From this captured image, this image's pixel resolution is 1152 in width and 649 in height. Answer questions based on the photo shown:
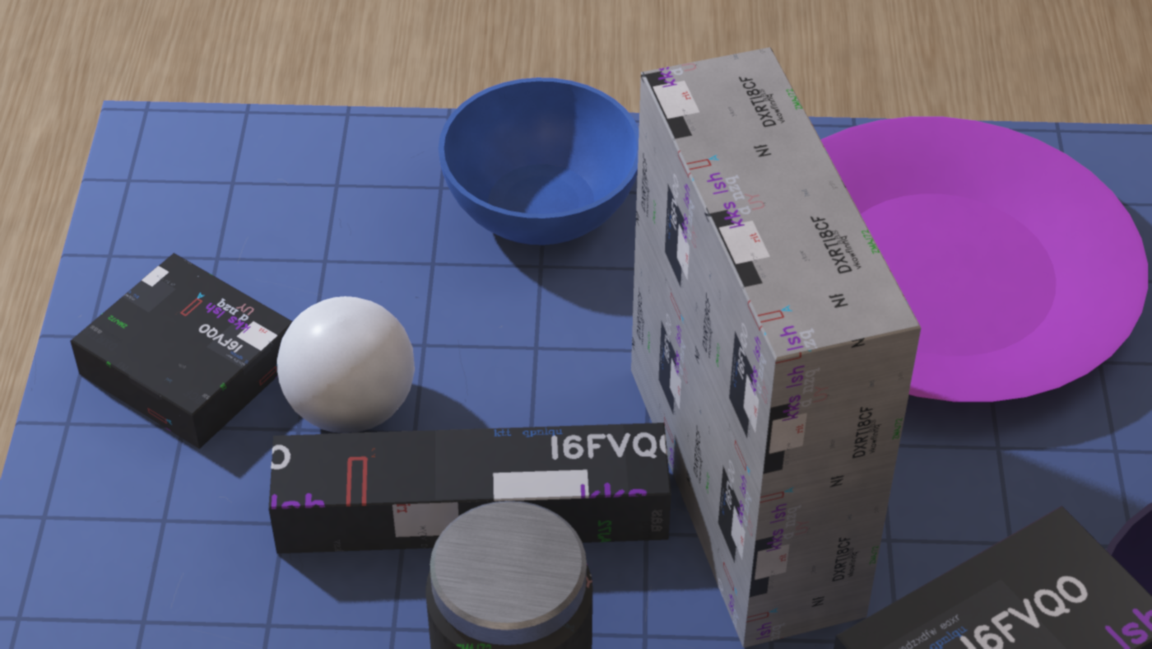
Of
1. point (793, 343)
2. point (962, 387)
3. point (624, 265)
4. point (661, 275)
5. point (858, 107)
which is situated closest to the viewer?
point (793, 343)

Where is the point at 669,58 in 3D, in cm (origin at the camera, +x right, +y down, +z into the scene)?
(11.0, -31.3, 244.1)

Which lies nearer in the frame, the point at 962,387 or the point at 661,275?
the point at 661,275

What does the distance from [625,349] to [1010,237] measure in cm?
22.1

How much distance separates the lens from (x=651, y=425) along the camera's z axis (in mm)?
985

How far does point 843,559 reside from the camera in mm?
914

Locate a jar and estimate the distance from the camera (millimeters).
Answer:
(509, 581), 848 millimeters

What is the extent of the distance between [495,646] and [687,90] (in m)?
0.252

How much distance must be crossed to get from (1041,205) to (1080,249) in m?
0.037

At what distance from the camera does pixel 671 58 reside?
244.1 centimetres

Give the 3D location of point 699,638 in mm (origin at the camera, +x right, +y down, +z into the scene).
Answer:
(56, 144, 949)

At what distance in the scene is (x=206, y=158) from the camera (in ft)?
3.806

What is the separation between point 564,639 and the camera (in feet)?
2.798

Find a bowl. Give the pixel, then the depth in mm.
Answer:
(540, 158), 1150 mm

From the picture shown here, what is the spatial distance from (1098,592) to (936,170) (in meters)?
0.419

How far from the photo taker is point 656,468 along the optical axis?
3.177 ft

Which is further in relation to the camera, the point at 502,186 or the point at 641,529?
the point at 502,186

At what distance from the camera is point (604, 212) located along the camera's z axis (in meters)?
1.079

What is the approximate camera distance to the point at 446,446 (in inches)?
38.45
